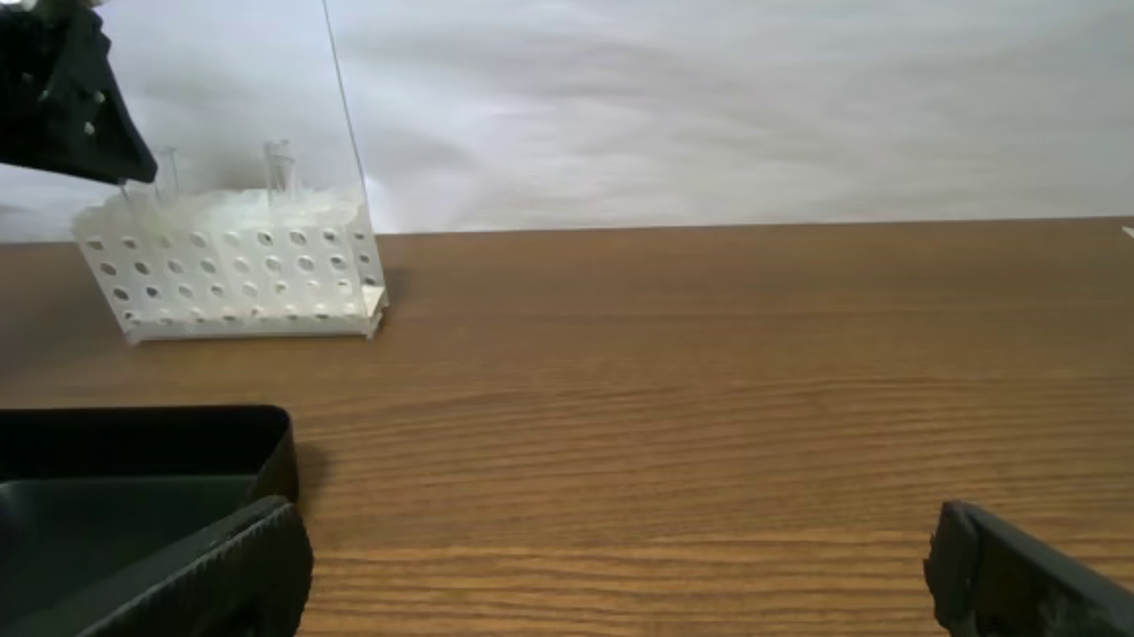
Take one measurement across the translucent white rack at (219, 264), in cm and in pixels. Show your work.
Actual size: about 19.0 cm
Edges: (81, 246), (372, 239)
Size in pixels = sqrt((372 - 81)^2 + (246 - 239)^2) = 291 px
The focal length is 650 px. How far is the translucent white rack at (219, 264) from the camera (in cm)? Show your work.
Depth = focal length * actual size / size in pixels = 650 * 19.0 / 291 = 42.4 cm
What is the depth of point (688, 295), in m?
0.515
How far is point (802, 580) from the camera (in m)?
0.290
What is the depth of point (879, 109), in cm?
57.8
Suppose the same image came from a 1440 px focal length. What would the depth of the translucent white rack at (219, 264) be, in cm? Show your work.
Depth = focal length * actual size / size in pixels = 1440 * 19.0 / 291 = 94.0 cm
